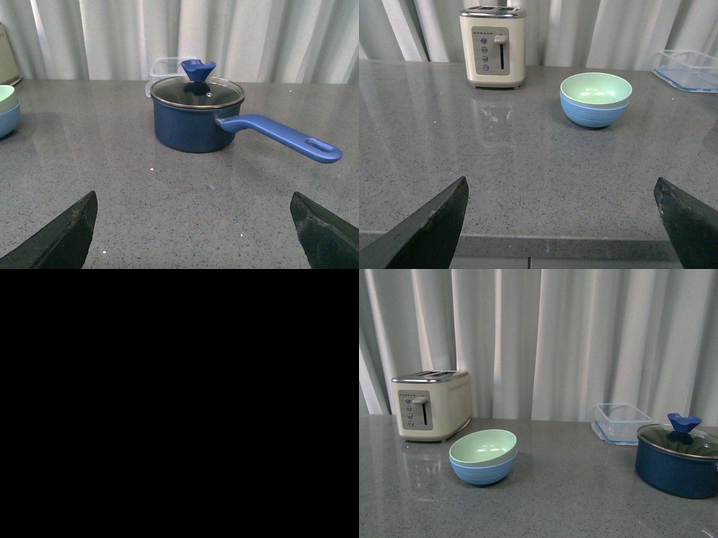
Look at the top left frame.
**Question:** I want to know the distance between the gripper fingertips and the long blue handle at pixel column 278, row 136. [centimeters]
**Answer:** approximately 21 cm

